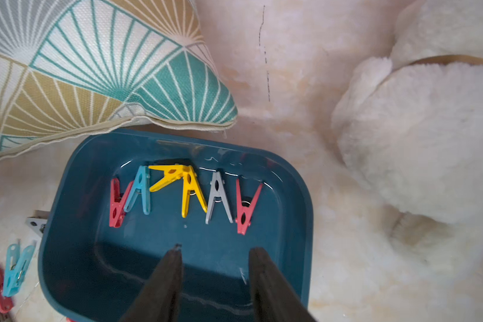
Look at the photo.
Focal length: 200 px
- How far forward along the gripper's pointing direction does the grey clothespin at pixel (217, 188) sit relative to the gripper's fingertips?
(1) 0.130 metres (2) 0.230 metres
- 1
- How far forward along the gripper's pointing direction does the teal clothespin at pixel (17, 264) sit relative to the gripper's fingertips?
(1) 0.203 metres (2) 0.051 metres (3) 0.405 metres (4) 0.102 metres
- 4
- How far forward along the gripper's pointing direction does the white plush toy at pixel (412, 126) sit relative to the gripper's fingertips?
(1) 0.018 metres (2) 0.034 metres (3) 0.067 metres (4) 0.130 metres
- 3
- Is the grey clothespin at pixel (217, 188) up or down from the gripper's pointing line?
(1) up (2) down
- 2
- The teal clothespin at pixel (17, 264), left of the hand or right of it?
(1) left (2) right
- 1
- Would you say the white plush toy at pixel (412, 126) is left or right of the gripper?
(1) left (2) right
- 2
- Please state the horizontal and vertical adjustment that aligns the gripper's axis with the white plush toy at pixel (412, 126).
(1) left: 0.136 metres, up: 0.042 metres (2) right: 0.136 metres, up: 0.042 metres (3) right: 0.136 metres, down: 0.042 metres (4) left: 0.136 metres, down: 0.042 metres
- 2
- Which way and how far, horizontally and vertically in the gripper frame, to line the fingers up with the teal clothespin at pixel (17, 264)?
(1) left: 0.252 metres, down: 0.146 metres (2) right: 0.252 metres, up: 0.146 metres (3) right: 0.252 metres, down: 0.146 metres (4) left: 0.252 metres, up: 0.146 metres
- 1
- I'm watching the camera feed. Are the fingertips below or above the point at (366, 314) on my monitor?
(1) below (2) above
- 2
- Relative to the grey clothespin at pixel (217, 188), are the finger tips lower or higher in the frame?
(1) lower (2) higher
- 1
